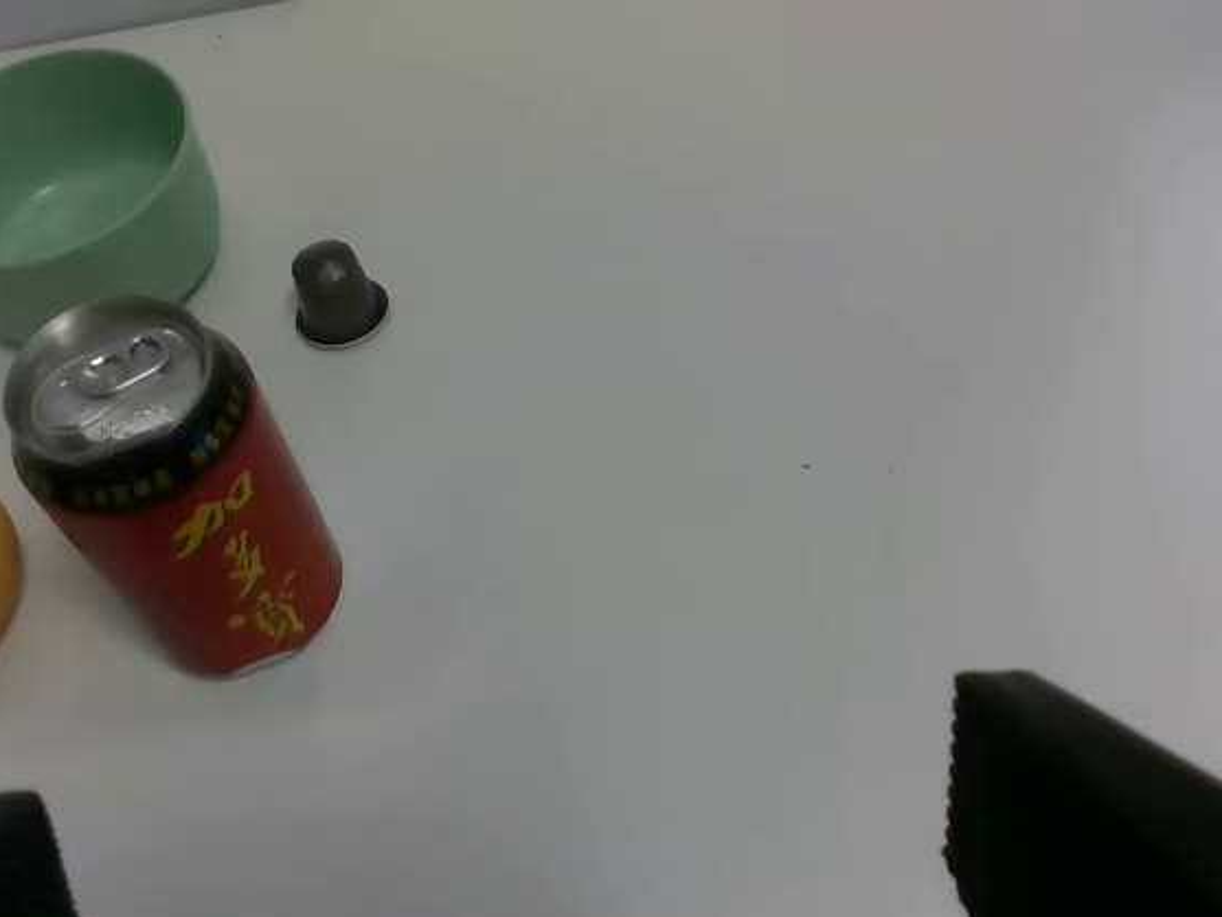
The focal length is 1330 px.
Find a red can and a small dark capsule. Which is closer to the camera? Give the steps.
Red can: at (187, 494), depth: about 34.5 cm
Small dark capsule: at (341, 292), depth: about 48.9 cm
Compare the depths: 34.5 < 48.9
Closer to the camera: red can
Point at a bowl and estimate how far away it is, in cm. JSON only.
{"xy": [55, 196], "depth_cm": 56.1}
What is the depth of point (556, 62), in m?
0.587
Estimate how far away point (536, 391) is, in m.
0.472
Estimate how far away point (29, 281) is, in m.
0.482
